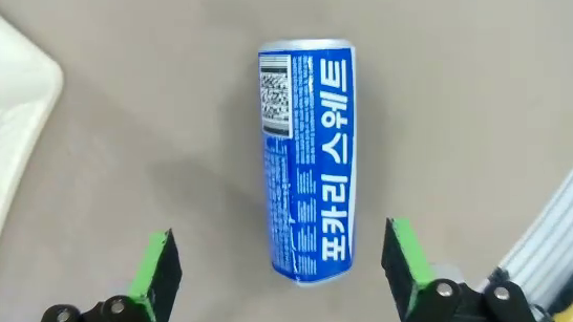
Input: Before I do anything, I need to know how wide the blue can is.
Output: Something like 4.9 cm.
